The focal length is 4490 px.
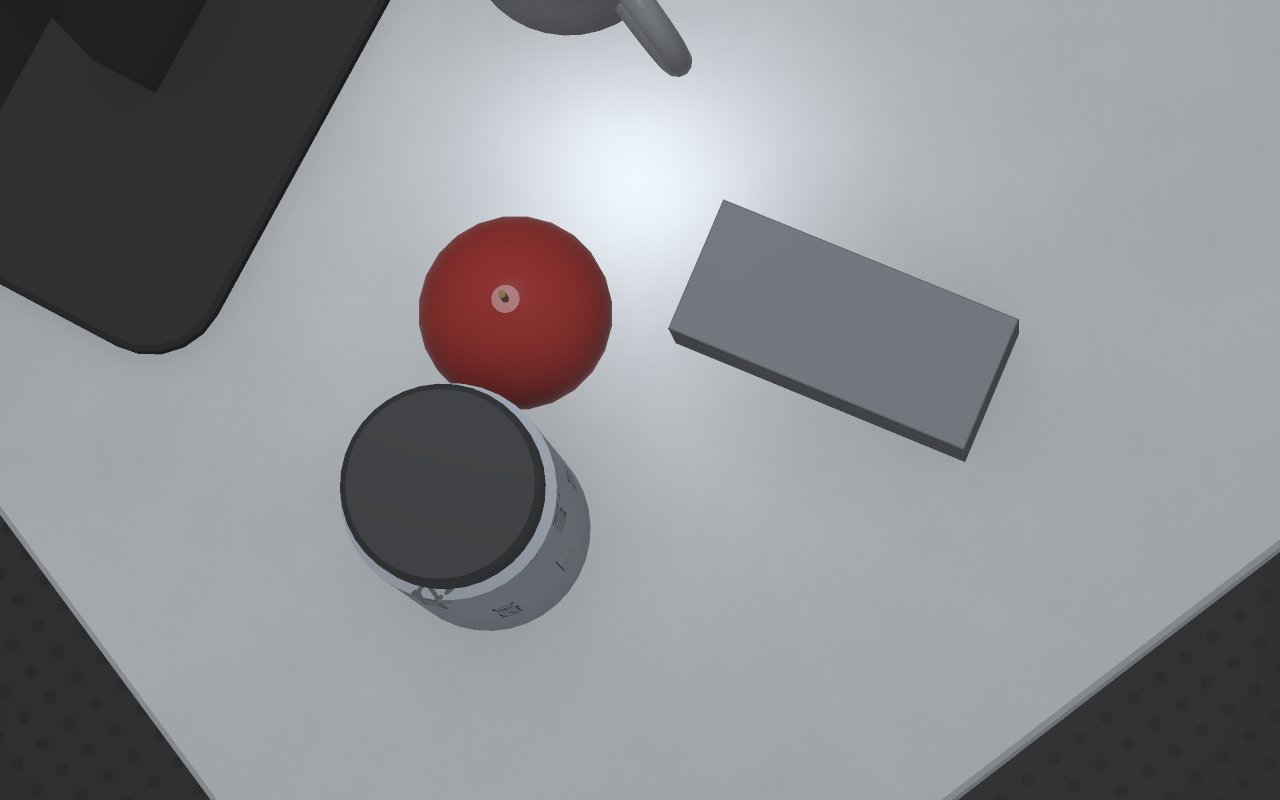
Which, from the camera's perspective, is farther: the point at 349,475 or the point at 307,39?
the point at 307,39

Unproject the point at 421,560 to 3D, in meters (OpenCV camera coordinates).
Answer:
(-0.067, 0.049, 1.379)

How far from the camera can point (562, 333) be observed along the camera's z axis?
147.0cm

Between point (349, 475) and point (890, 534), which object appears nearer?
point (349, 475)

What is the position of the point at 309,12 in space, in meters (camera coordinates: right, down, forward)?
(-0.113, -0.133, 1.537)

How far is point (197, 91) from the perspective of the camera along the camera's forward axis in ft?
5.041

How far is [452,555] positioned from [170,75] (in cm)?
24.7

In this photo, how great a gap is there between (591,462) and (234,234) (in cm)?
14.5

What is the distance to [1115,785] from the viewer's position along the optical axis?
7.394ft

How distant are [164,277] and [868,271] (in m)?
0.241

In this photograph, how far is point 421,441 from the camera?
1.384 metres

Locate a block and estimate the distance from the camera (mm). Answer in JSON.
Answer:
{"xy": [844, 330], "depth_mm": 1482}

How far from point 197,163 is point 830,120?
21.6 cm

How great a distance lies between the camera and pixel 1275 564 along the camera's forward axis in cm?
226.2

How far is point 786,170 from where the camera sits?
5.006 feet

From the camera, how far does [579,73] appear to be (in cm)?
153.6

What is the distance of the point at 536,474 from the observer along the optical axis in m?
1.381
